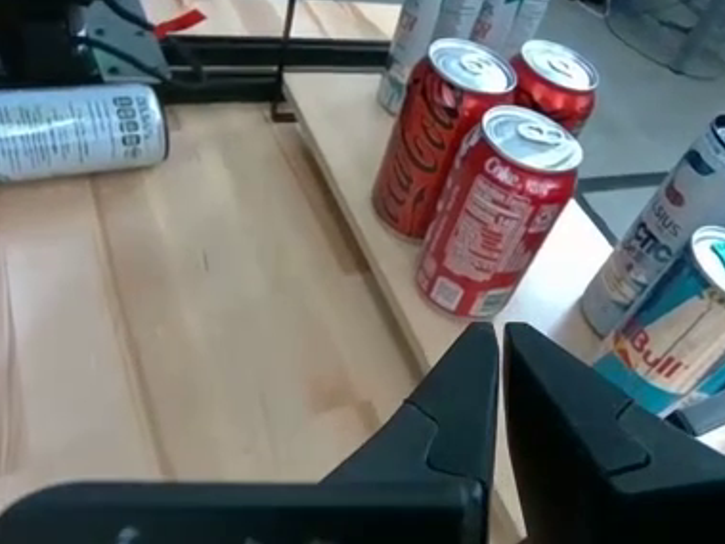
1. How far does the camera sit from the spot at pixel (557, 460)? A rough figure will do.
roughly 71 millimeters
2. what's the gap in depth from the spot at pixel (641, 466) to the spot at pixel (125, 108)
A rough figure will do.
roughly 375 millimeters
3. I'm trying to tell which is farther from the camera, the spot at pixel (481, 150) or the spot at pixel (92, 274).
the spot at pixel (92, 274)
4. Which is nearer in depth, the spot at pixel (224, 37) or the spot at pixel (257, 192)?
the spot at pixel (257, 192)
